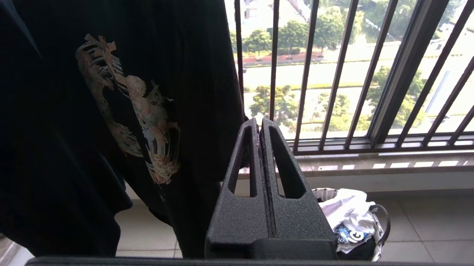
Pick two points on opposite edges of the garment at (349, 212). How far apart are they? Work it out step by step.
True size: about 21.2 cm
Endpoints: (341, 188), (361, 244)
Size in pixels = sqrt((361 - 341)^2 + (244 - 188)^2) = 59 px
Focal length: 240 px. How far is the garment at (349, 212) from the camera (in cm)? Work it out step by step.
Depth = focal length * true size / size in pixels = 240 * 21.2 / 59 = 86.2 cm
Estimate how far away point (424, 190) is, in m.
1.268
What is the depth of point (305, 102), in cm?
105.4
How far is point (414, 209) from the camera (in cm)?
126.2
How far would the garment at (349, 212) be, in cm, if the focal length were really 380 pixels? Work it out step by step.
Depth = focal length * true size / size in pixels = 380 * 21.2 / 59 = 136.5 cm
